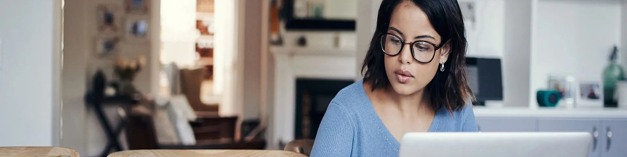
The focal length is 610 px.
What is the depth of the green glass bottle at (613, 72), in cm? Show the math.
Edges: (614, 45), (614, 107)
Real span ≈ 34.4 cm
Apparent span = 107 − 45 = 62 px
Depth = focal length × real span ÷ apparent span = 610 × 34.4 ÷ 62 = 338.5 cm
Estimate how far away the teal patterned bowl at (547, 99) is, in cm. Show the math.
Edges: (535, 98), (562, 97)
Real span ≈ 13.4 cm
Apparent span = √((562 − 535)² + (98 − 97)²) = 27 px
Depth = focal length × real span ÷ apparent span = 610 × 13.4 ÷ 27 = 302.7 cm
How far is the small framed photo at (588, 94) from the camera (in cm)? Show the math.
Edges: (576, 94), (602, 94)
Real span ≈ 14.2 cm
Apparent span = 602 − 576 = 26 px
Depth = focal length × real span ÷ apparent span = 610 × 14.2 ÷ 26 = 333.2 cm
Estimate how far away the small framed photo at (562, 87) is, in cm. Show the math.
Edges: (561, 74), (561, 107)
Real span ≈ 18.1 cm
Apparent span = 107 − 74 = 33 px
Depth = focal length × real span ÷ apparent span = 610 × 18.1 ÷ 33 = 334.6 cm
